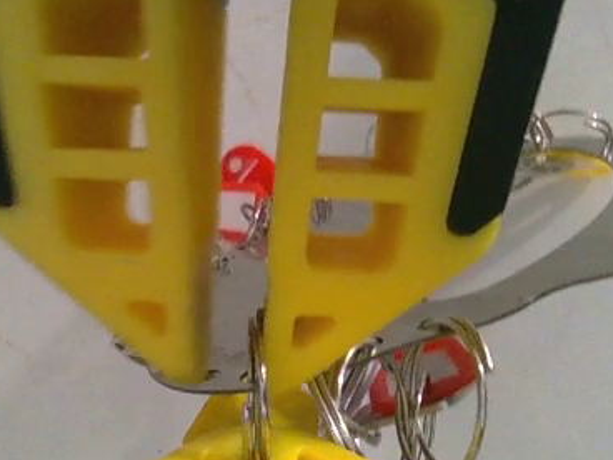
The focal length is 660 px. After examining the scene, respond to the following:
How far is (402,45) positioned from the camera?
72 mm

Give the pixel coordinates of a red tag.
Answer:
(423, 374)

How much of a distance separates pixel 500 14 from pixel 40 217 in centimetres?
5.3

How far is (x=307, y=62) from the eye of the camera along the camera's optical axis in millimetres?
65

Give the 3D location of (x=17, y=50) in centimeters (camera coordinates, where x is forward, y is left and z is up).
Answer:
(6.4, 2.9, 1.8)

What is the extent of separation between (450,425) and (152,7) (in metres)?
0.215

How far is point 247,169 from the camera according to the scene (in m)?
0.258

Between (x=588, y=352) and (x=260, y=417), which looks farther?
(x=588, y=352)

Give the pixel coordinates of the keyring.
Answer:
(567, 197)

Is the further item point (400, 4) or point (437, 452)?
point (437, 452)

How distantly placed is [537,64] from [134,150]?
0.042 m

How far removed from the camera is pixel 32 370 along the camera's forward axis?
0.269m

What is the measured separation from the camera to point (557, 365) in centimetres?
24.0

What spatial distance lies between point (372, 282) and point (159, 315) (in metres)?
0.027

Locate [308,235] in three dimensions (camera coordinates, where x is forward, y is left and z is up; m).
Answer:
(0.078, 0.000, -0.001)

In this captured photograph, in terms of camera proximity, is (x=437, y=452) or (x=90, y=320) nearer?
(x=437, y=452)

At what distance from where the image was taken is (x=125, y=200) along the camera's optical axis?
0.080 meters

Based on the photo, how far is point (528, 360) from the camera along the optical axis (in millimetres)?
241

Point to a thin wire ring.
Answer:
[257, 399]

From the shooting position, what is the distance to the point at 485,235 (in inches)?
2.94
